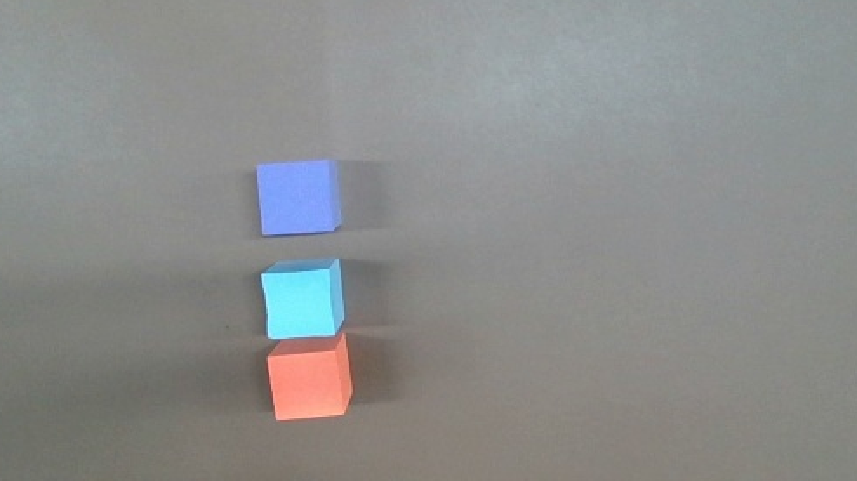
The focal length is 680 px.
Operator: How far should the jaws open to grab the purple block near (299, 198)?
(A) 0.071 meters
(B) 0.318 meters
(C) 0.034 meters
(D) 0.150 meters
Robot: A
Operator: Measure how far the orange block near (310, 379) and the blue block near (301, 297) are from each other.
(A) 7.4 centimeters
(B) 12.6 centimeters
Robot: A
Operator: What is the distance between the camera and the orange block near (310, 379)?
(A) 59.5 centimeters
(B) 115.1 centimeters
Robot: A
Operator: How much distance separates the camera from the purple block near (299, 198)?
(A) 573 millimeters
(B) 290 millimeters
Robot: A
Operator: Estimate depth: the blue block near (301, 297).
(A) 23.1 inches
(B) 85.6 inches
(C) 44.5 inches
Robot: A
